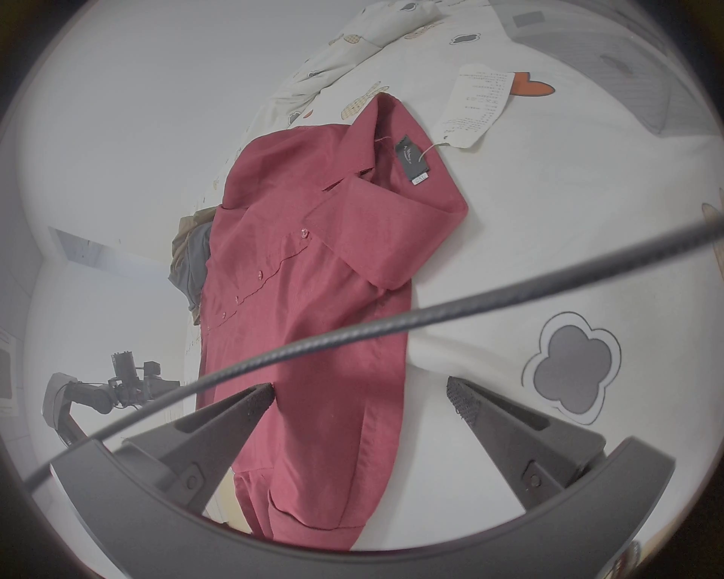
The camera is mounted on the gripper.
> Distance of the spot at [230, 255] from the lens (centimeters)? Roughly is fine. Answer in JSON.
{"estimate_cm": 26}
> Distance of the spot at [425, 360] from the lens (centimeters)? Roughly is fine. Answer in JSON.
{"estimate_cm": 9}
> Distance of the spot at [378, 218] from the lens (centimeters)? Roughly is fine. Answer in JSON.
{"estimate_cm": 10}
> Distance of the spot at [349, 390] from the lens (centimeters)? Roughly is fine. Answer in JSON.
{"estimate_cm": 10}
